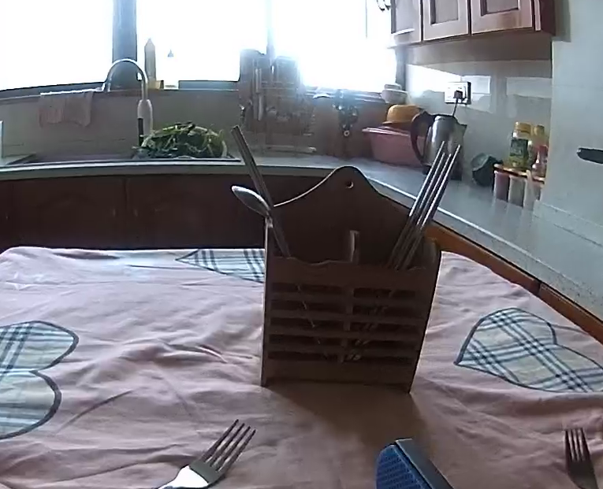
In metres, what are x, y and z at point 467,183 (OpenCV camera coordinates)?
(0.577, -0.216, 1.595)

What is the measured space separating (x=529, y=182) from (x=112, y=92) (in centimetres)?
154.8

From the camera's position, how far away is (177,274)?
643 millimetres

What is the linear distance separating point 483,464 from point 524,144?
1337 mm

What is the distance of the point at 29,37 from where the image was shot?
183.4 cm

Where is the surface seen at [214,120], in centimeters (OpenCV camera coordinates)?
(-33.7, -51.2, 194.0)

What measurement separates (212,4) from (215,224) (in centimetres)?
116.3

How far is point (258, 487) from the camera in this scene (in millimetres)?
284

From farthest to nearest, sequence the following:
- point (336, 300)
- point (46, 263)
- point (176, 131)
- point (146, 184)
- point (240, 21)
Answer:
point (240, 21)
point (176, 131)
point (146, 184)
point (46, 263)
point (336, 300)

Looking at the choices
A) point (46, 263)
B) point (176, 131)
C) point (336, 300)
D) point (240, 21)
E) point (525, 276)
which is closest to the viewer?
point (336, 300)

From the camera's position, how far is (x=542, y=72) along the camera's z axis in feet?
4.47

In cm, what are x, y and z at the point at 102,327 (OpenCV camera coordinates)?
(-20.6, 8.5, 47.1)

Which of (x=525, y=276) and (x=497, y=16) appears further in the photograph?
(x=497, y=16)

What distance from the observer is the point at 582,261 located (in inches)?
30.08

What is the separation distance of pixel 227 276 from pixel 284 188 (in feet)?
3.03

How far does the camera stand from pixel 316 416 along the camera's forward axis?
0.37 m

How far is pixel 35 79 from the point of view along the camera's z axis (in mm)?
1889

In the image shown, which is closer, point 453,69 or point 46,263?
point 46,263

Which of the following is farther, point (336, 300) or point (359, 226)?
point (359, 226)

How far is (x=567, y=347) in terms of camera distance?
0.53 metres

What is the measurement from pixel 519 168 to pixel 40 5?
2041mm

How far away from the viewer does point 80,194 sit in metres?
1.38

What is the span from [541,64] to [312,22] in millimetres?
1156
